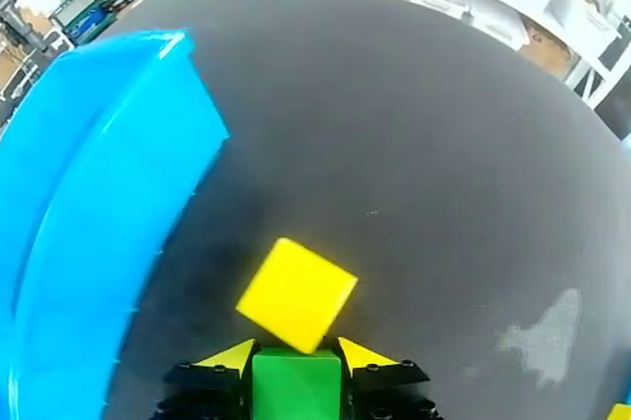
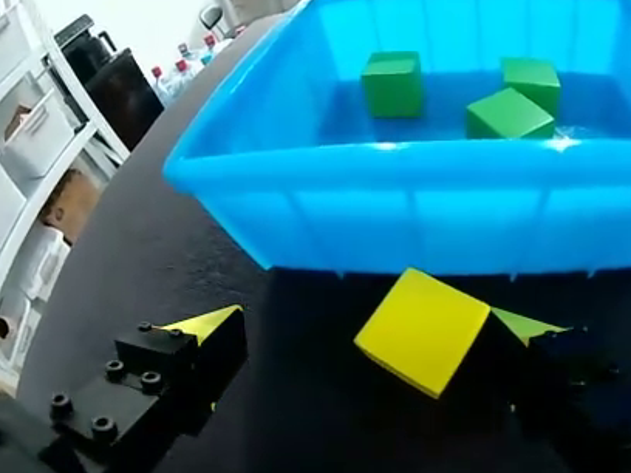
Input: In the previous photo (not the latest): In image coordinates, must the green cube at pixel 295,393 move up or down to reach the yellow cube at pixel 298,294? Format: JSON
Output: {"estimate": "up"}
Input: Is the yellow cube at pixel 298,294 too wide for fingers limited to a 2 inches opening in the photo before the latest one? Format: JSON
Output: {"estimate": false}
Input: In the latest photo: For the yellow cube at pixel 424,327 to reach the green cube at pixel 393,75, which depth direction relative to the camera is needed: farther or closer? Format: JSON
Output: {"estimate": "farther"}
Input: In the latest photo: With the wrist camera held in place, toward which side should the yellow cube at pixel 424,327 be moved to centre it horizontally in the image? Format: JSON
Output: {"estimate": "left"}
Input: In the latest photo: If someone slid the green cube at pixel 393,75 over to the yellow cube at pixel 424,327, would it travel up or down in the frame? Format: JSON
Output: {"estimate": "down"}
